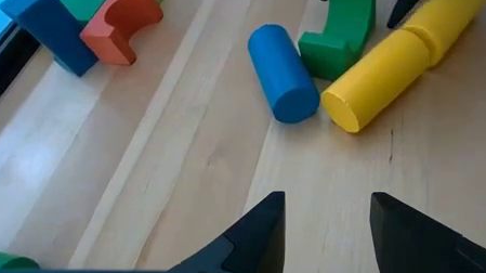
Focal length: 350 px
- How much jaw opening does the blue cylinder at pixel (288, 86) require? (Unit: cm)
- That'd be about 2.7 cm.
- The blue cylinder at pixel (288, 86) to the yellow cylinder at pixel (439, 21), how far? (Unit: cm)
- roughly 9.5 cm
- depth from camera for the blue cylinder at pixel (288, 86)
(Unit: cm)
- The camera is 19.4 cm from the blue cylinder at pixel (288, 86).
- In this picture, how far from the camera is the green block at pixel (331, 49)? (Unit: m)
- Roughly 0.208 m.
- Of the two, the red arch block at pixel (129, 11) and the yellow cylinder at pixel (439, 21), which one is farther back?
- The red arch block, I'd say.
